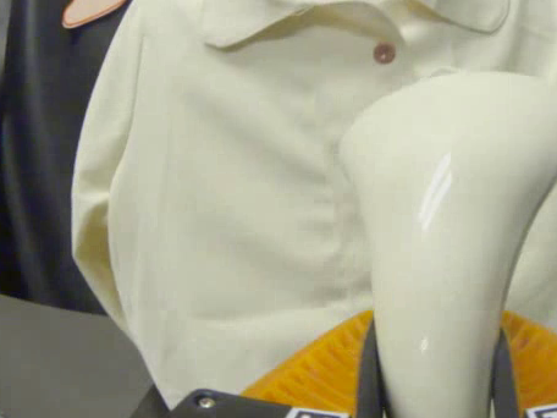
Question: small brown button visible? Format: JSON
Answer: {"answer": true}

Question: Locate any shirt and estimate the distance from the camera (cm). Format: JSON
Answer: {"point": [260, 174], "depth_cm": 23.2}

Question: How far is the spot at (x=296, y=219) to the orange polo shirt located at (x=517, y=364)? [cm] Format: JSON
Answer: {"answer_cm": null}

